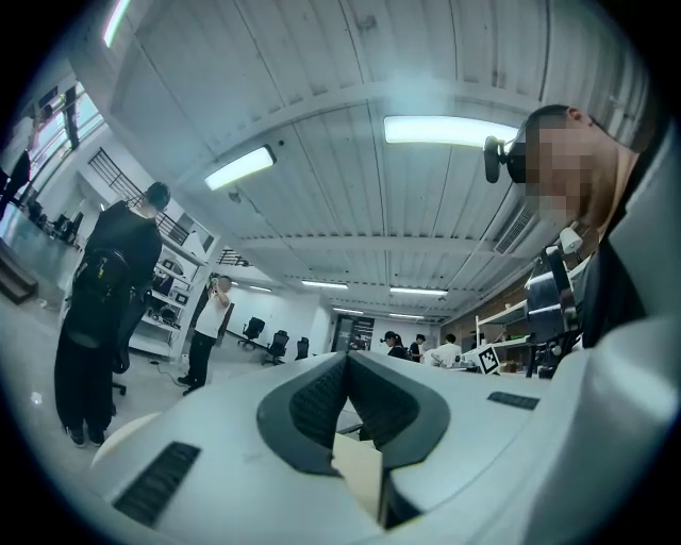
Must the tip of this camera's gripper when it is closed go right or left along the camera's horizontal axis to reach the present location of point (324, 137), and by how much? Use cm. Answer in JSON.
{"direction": "left", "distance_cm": 18.9}

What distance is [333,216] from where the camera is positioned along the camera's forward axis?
7.403 feet

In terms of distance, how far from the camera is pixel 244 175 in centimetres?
135.3

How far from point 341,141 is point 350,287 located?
3.87 m

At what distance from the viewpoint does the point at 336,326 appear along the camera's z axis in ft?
17.34

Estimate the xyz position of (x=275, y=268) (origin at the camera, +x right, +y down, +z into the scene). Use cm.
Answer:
(-204.7, -3.5, 461.8)

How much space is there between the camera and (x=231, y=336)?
16.145 ft

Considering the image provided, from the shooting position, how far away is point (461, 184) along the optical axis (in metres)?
1.35

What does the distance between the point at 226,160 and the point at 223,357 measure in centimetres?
423.4

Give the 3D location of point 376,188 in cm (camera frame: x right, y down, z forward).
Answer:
(37.9, -93.0, 170.8)

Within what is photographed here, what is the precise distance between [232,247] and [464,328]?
6606 millimetres

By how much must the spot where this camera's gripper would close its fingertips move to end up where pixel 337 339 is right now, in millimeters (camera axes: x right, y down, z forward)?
(-182, 2246, 4973)

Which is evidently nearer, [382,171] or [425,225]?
[382,171]

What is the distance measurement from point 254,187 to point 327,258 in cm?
194.8

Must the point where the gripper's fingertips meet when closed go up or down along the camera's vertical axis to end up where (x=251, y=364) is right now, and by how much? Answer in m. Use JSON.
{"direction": "down", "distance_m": 2.478}

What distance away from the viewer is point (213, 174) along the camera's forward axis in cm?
136.8

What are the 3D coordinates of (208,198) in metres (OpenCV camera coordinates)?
(-2.420, -1.283, 2.237)

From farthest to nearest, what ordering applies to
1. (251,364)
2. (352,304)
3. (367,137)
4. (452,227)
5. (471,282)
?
1. (352,304)
2. (251,364)
3. (471,282)
4. (452,227)
5. (367,137)

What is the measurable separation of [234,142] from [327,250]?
2313 mm

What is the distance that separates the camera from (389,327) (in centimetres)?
509.3

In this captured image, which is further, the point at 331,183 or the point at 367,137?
the point at 331,183

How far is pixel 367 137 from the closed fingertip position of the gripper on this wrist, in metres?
1.68

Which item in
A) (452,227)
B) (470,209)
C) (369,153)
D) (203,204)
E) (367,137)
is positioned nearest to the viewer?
(367,137)

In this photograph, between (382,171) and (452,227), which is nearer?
(382,171)

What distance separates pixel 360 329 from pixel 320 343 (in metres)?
1.36

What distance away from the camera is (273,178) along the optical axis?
1781 mm

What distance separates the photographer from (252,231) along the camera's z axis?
3.03 metres
